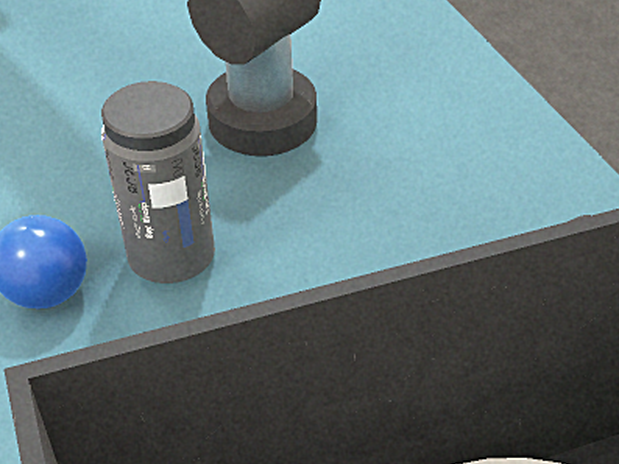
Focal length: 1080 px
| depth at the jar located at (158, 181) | 75.3 centimeters |
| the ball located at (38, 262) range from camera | 77.1 centimeters |
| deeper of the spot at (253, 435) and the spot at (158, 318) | the spot at (158, 318) |
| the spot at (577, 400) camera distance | 66.8 centimeters |
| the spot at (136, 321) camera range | 80.6 centimeters |
